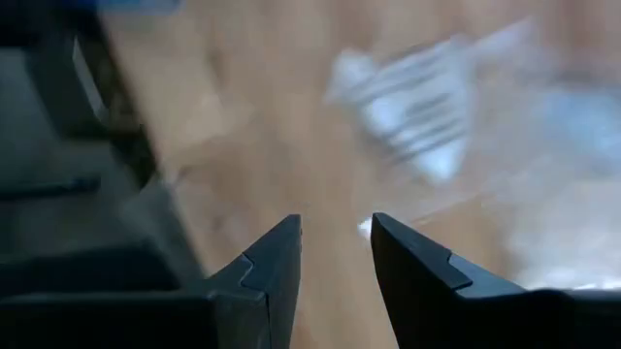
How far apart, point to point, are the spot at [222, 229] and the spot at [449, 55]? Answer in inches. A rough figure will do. approximately 8 in
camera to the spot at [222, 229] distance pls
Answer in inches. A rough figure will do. approximately 9 in
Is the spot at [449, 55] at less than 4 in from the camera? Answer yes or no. no
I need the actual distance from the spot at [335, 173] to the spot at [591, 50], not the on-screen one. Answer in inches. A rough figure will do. approximately 9 in
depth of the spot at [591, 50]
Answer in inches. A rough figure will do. approximately 10 in
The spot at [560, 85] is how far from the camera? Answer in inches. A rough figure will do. approximately 10 in
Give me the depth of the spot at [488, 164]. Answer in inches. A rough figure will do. approximately 10 in
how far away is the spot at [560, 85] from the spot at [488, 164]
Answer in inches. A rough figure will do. approximately 3 in
